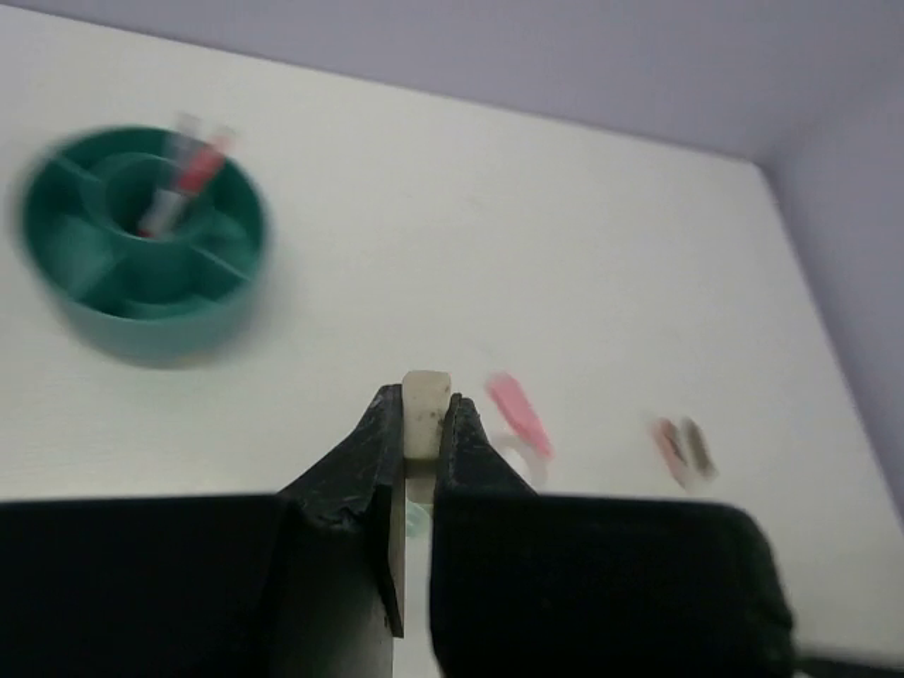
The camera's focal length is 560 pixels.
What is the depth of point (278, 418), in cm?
43.2
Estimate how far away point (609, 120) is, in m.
0.75
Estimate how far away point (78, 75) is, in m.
0.47
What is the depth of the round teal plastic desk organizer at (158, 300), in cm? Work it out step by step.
Real span ≈ 15.7 cm
Edges: (122, 356), (160, 131)
Apparent span = √((160 − 122)² + (356 − 131)²) = 228 px
Distance = focal length × real span ÷ apparent span = 560 × 15.7 ÷ 228 = 38.6 cm
